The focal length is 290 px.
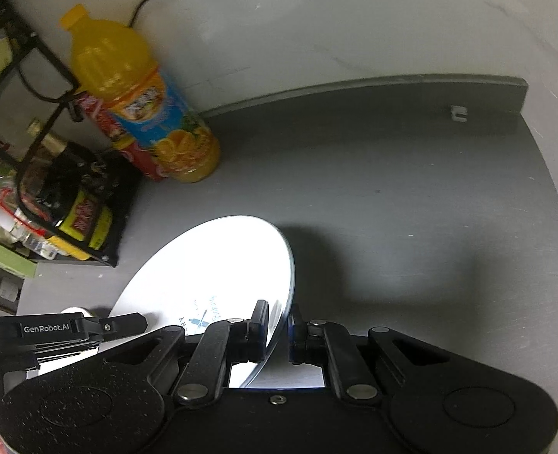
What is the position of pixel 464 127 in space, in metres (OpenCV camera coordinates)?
(0.219, -0.120, 0.277)

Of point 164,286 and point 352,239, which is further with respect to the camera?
point 352,239

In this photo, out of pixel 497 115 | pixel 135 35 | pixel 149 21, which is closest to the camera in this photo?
pixel 135 35

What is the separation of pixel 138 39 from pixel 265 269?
26.1 centimetres

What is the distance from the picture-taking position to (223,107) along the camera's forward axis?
36.0 centimetres

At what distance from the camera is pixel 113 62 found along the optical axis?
0.695ft

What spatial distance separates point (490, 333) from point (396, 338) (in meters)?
0.182

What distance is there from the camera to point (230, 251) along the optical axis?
18.8 centimetres

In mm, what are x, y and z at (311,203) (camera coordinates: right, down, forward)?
(34, -24, 299)

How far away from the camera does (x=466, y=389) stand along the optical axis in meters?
0.049

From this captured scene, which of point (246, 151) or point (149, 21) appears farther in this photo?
point (246, 151)

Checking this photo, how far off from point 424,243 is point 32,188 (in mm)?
440

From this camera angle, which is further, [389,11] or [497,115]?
[497,115]

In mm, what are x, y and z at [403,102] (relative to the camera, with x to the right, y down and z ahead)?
(147, -149, 298)

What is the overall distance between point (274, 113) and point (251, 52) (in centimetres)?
8.7

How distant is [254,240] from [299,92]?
0.228 meters

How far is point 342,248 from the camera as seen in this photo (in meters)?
0.266

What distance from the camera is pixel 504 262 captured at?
0.203 m

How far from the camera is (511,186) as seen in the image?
0.228 metres

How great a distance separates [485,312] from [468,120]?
226 millimetres

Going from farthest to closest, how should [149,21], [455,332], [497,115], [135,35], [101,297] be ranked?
[101,297]
[497,115]
[149,21]
[135,35]
[455,332]

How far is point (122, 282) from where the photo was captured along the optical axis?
1.130 ft

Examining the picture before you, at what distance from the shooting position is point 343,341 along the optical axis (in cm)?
8.2
